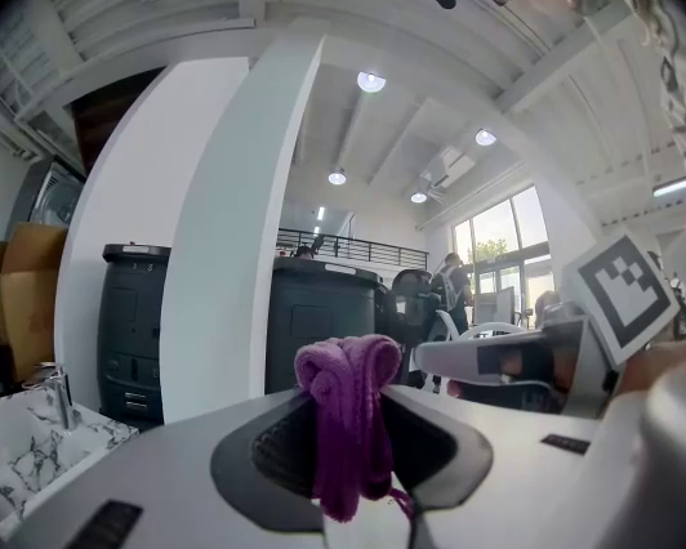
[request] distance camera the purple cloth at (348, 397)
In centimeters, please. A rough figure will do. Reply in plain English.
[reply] The range from the camera to the purple cloth at (348, 397) is 8 centimeters.
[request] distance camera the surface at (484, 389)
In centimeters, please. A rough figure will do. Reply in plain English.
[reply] The range from the camera to the surface at (484, 389) is 12 centimeters.
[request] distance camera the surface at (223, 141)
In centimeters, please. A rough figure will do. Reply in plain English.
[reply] The range from the camera to the surface at (223, 141) is 42 centimeters.
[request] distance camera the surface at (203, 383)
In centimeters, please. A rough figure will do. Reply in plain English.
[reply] The range from the camera to the surface at (203, 383) is 32 centimeters.
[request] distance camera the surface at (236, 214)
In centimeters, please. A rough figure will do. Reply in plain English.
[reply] The range from the camera to the surface at (236, 214) is 40 centimeters.
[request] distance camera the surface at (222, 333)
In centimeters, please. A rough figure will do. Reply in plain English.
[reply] The range from the camera to the surface at (222, 333) is 35 centimeters.
